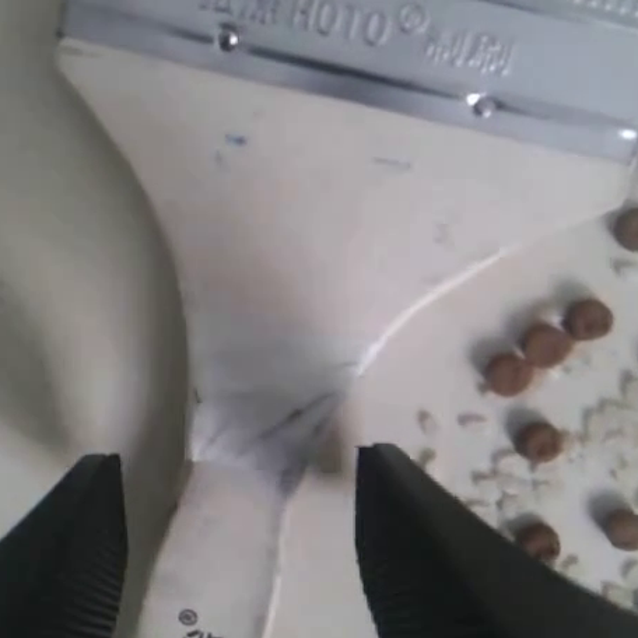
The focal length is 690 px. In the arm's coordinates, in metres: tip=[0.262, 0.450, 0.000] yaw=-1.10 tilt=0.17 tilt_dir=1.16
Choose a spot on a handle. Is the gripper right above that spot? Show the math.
Handle: at (245, 351)
Going straight down, the gripper lands at: (238, 496)
Gap right in the image: about 0.001 m
Gap up in the image: about 0.026 m
Image right, in the arm's axes = (cos(yaw), sin(yaw)) = (cos(-1.10), sin(-1.10)) = (0.454, -0.891)
Image up, in the arm's axes = (-sin(yaw), cos(yaw)) = (0.891, 0.454)
Move = gap right * image right + gap up * image up = 0.001 * (0.454, -0.891) + 0.026 * (0.891, 0.454) = (0.024, 0.011) m
New position = tip + move = (0.262, 0.450) + (0.024, 0.011) = (0.286, 0.461) m
Length of the move = sqrt(0.024^2 + 0.011^2) = 0.026 m
Lined up (within 0.02 m)? 0.026 >= 0.02, so no
